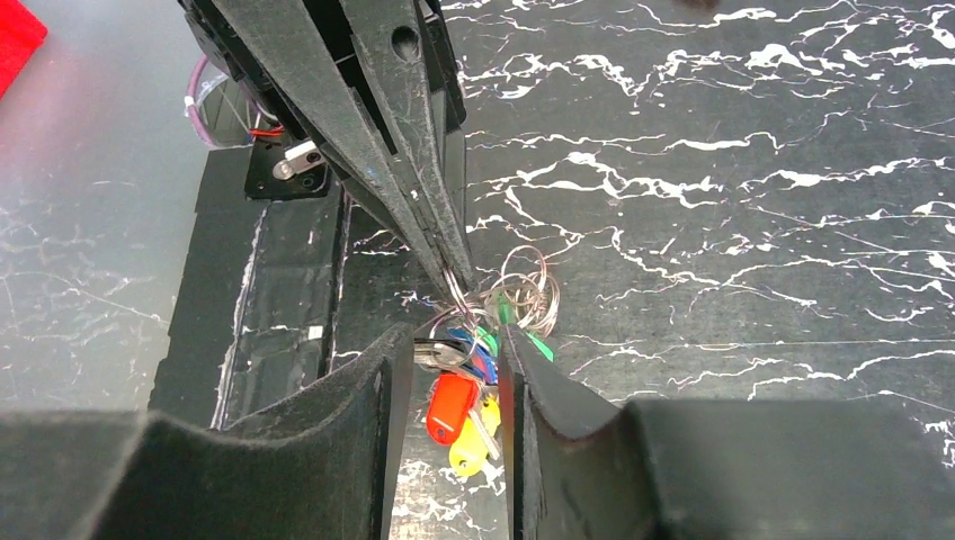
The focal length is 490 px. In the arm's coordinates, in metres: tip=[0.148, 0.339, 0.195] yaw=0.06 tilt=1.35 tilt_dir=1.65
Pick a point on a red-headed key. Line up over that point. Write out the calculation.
Red-headed key: pixel (462, 393)
Where the gripper would land: (488, 426)
Gap right in the picture ≈ -0.011 m
Gap up in the picture ≈ 0.011 m
Picture right, in the arm's axes = (cos(yaw), sin(yaw)) = (cos(0.06), sin(0.06)) = (0.998, 0.060)
Picture up, in the arm's axes = (-sin(yaw), cos(yaw)) = (-0.060, 0.998)
Move = gap right * picture right + gap up * picture up = -0.011 * (0.998, 0.060) + 0.011 * (-0.060, 0.998) = (-0.012, 0.010) m
Goal = tip + move = (0.148, 0.339) + (-0.012, 0.010) = (0.136, 0.349) m
Distance to move = sqrt((-0.012)^2 + 0.010^2) = 0.016 m
Lined up to begin with (within 0.02 m)? 0.016 < 0.02, so yes
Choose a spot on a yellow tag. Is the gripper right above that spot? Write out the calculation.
Yellow tag: pixel (469, 449)
Where the gripper would land: (488, 426)
Gap right in the picture ≈ -0.013 m
Gap up in the picture ≈ -0.011 m
Picture right, in the arm's axes = (cos(yaw), sin(yaw)) = (cos(0.06), sin(0.06)) = (0.998, 0.060)
Picture up, in the arm's axes = (-sin(yaw), cos(yaw)) = (-0.060, 0.998)
Move = gap right * picture right + gap up * picture up = -0.013 * (0.998, 0.060) + (-0.011) * (-0.060, 0.998) = (-0.012, -0.012) m
Goal = tip + move = (0.148, 0.339) + (-0.012, -0.012) = (0.136, 0.327) m
Distance to move = sqrt((-0.012)^2 + (-0.012)^2) = 0.017 m
Lined up (within 0.02 m)? 0.017 < 0.02, so yes
